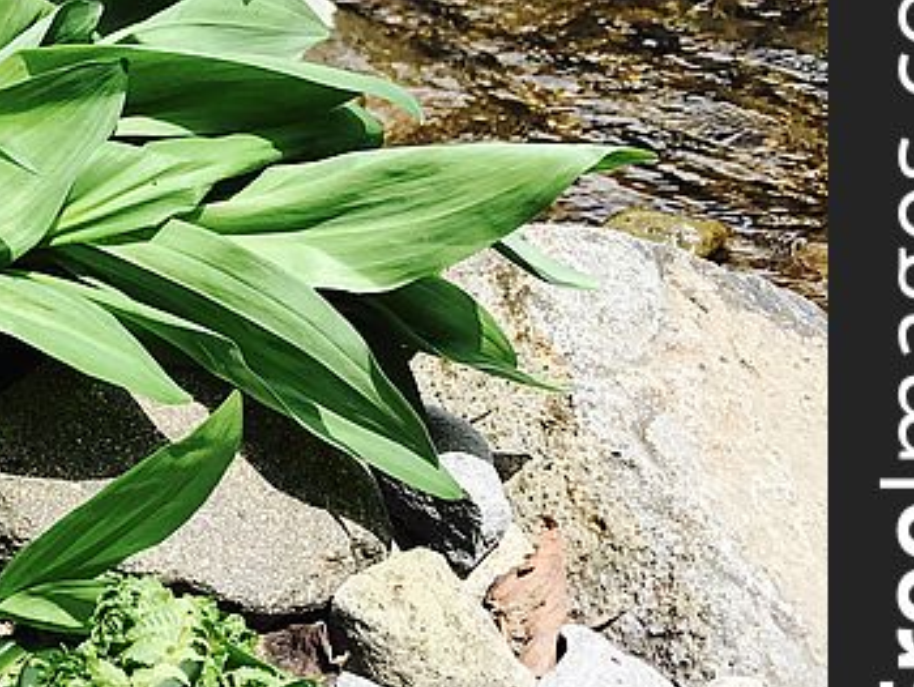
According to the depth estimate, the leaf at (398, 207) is 82.2 centimeters from the camera.
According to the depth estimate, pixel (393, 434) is 79.9 centimeters from the camera.
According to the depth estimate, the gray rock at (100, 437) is 82.5 centimeters from the camera.
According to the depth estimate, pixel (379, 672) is 82.3 centimeters from the camera.
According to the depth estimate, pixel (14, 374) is 83.6 centimeters from the camera.
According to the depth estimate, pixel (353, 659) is 82.7 centimeters from the camera.
